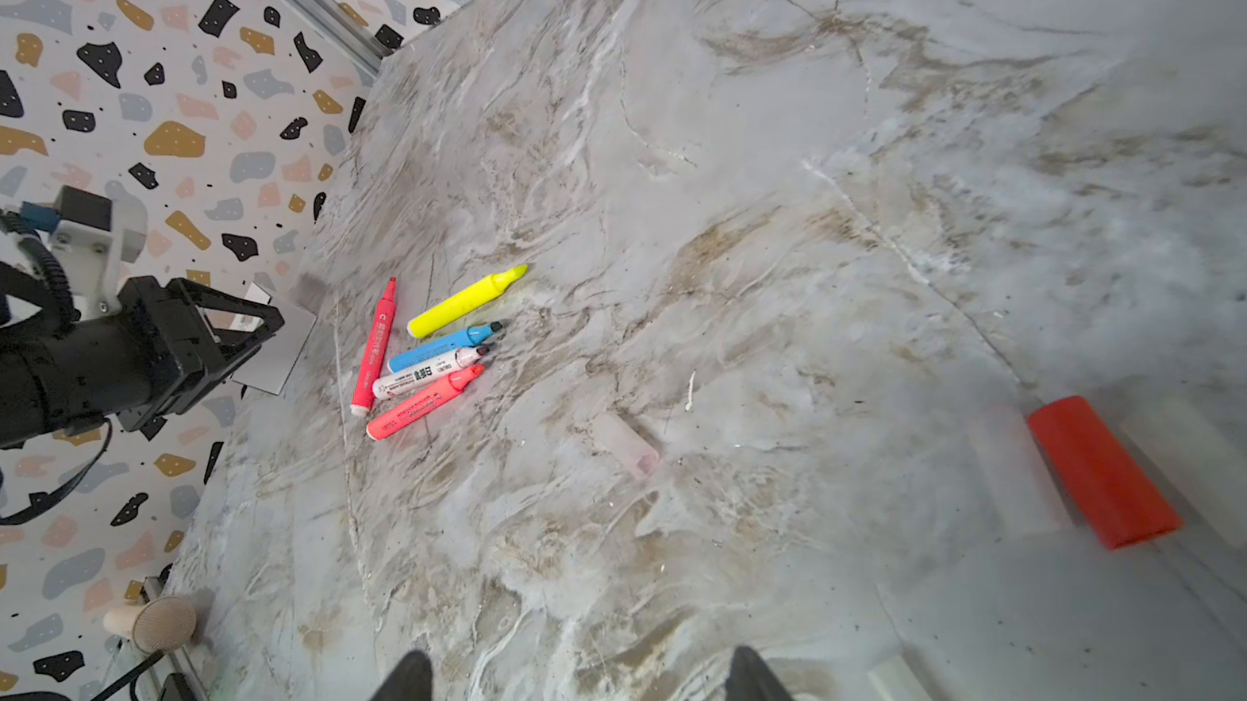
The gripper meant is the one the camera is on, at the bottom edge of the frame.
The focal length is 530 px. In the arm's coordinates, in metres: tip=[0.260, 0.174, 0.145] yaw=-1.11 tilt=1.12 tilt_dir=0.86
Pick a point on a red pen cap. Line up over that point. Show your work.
Red pen cap: pixel (1101, 472)
Spot straight below the gripper: (817, 690)
Error right in the image ≈ 0.091 m
Error up in the image ≈ 0.049 m
Image right, in the arm's axes = (cos(yaw), sin(yaw)) = (cos(-1.11), sin(-1.11)) = (0.445, -0.896)
Image up, in the arm's axes = (-sin(yaw), cos(yaw)) = (0.896, 0.445)
Move = error right × image right + error up × image up = 0.091 × (0.445, -0.896) + 0.049 × (0.896, 0.445) = (0.084, -0.060) m
Target = tip + move = (0.260, 0.174) + (0.084, -0.060) = (0.344, 0.114) m
Length of the move = √(0.084² + (-0.060)²) = 0.103 m
Lined up before moving (within 0.02 m)? 0.103 ≥ 0.02, so no
